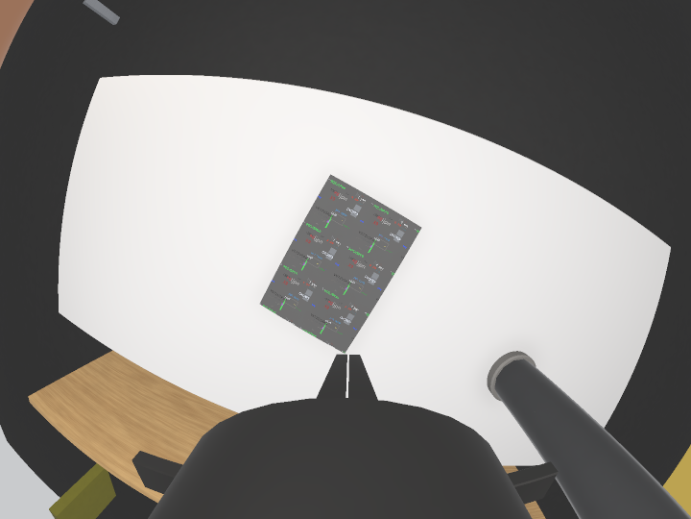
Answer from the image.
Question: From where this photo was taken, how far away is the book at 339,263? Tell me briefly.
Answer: Around 16.2 inches.

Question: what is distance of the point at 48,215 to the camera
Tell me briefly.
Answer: It's 48.2 inches away.

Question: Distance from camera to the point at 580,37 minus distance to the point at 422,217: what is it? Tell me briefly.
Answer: Around 21.2 inches deeper.

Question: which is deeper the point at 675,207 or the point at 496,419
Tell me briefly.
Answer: The point at 675,207 is the farther one.

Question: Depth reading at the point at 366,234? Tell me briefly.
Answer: About 16.0 inches from the camera.

